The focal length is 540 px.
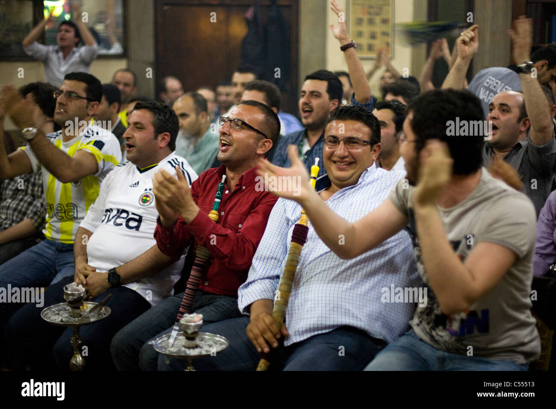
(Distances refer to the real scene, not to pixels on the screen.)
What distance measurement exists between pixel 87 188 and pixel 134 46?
11.9 ft

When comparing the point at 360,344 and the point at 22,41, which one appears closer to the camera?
the point at 360,344

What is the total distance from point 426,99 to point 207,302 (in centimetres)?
113

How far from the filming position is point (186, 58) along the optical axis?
20.4 ft

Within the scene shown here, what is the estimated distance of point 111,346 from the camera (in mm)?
2031

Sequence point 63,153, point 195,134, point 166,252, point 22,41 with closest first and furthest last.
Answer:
point 166,252, point 63,153, point 195,134, point 22,41

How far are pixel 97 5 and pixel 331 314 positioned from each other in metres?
5.18

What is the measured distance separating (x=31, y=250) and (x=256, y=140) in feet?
4.58

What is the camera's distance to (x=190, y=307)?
1969 mm

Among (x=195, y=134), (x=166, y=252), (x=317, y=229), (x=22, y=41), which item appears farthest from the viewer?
(x=22, y=41)

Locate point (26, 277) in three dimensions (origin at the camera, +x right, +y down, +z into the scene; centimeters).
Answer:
(-123, 36, 264)

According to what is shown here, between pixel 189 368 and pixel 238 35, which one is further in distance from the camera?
pixel 238 35

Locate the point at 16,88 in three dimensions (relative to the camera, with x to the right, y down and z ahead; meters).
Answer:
(-1.25, -0.55, 2.57)

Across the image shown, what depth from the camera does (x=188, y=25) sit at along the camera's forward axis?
613cm

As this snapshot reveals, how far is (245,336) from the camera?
1850 millimetres

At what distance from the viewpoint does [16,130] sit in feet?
14.7

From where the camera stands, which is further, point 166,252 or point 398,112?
point 398,112

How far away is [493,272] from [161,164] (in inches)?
65.3

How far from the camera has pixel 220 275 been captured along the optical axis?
6.86 feet

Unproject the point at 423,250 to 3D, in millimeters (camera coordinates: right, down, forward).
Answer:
(340, 107, 1261)

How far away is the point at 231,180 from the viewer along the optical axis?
89.0 inches

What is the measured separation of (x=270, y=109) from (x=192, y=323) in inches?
44.3

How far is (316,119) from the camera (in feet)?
10.6
